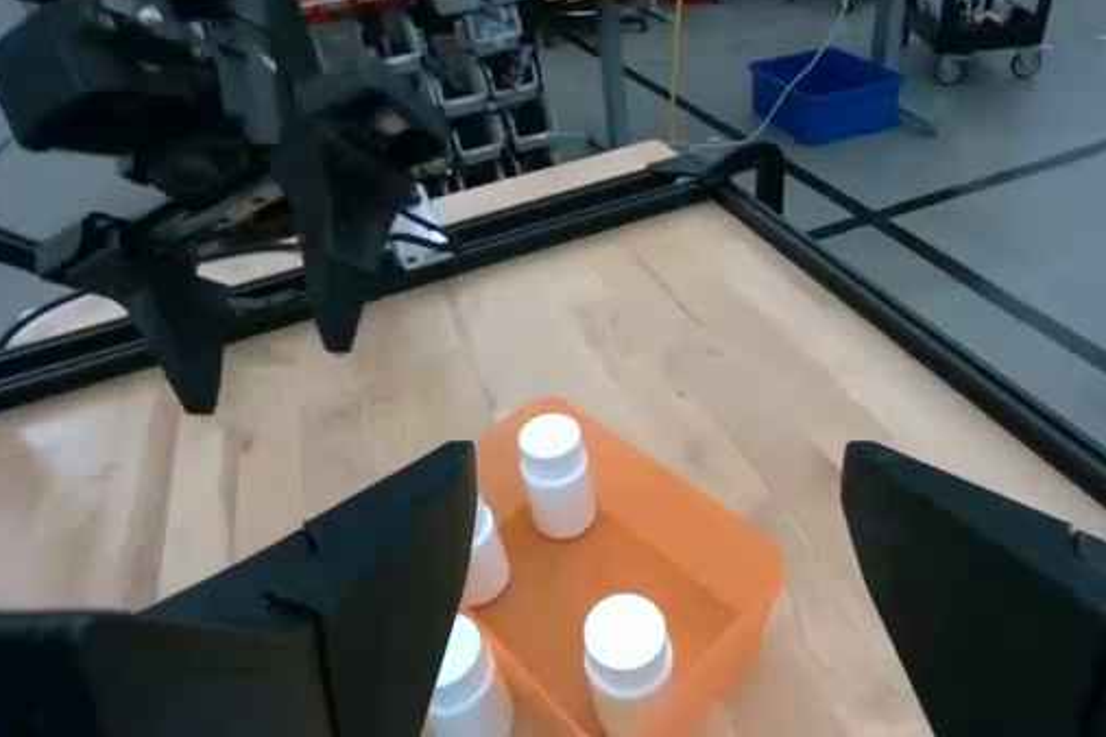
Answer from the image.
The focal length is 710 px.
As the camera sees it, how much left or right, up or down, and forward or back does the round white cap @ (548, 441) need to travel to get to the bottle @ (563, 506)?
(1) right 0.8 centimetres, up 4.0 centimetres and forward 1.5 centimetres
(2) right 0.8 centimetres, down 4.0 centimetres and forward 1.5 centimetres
2

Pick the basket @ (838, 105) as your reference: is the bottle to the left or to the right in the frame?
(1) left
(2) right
1

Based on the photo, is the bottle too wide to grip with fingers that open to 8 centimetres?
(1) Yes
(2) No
2

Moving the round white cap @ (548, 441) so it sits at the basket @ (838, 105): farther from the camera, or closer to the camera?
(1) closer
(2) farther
2

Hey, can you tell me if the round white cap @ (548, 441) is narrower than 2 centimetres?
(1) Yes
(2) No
2

